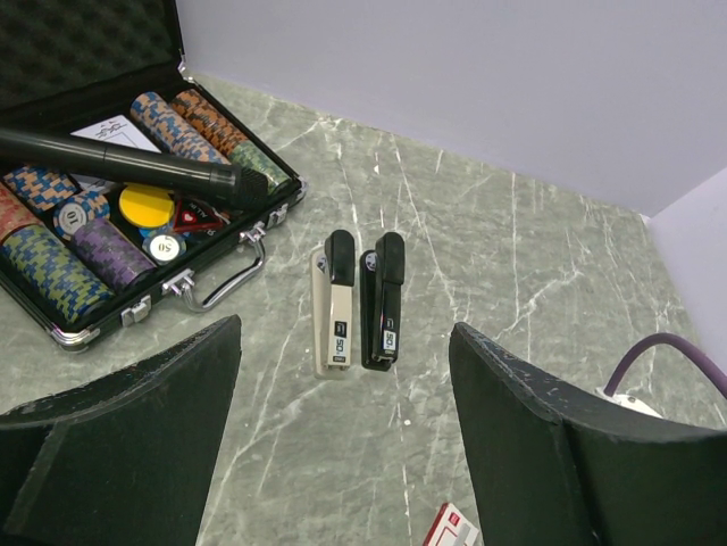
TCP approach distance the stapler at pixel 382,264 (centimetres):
24
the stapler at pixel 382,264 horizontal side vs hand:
right
